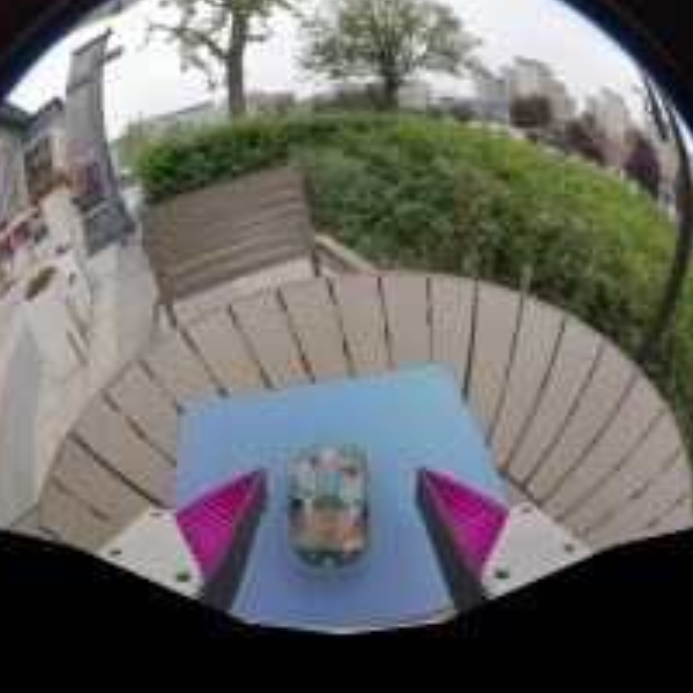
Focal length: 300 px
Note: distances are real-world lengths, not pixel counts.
> If I drew a straight line from the spot at column 549, row 226 to the spot at column 209, row 466, how long would it be?
Somewhere around 164.6 cm.
> Determine whether the spot at column 348, row 514 is positioned at a distance of less than 7.7 cm from the camera. (yes/no)
No
> what's the real distance the spot at column 154, row 289 to the spot at column 348, row 514
Looks like 261.7 cm.
